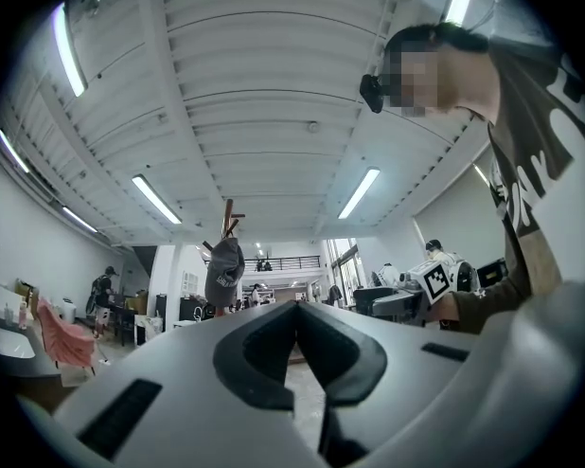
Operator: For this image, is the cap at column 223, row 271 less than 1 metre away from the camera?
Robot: Yes
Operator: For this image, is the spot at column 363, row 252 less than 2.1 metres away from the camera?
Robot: No
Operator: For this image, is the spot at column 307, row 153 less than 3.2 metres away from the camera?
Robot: Yes
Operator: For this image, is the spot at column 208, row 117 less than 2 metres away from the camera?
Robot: Yes
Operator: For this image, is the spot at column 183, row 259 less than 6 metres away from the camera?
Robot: Yes
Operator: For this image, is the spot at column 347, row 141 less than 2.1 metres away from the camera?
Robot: Yes
